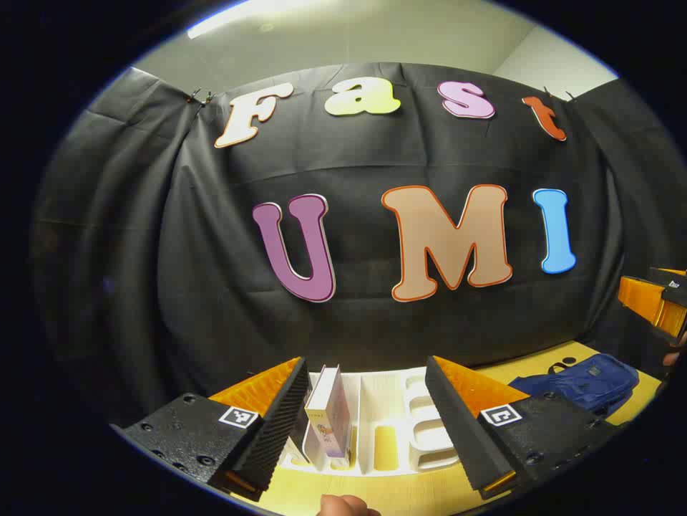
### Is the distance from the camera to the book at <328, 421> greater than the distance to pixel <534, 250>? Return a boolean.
False

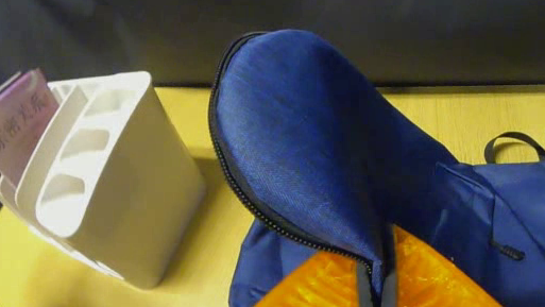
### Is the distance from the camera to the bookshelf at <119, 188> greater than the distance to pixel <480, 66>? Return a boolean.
False

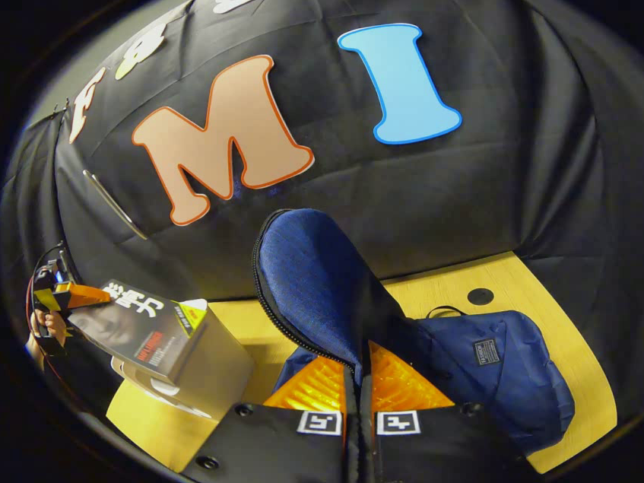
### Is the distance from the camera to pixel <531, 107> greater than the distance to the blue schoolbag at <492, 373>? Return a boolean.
True

